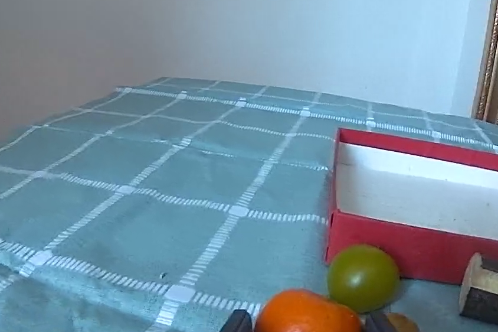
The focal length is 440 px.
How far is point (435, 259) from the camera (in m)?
0.24
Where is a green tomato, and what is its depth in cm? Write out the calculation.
Position in the image: (363, 273)
Edges: (331, 261), (395, 294)
Apparent size = √((395 − 331)² + (294 − 261)²) = 72 px
Physical size ≈ 3.5 cm
Distance = focal length × physical size ÷ apparent size = 440 × 3.5 ÷ 72 = 21.4 cm
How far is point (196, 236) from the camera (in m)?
0.27
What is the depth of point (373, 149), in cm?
40.1
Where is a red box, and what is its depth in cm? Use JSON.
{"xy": [432, 204], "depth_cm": 34.7}
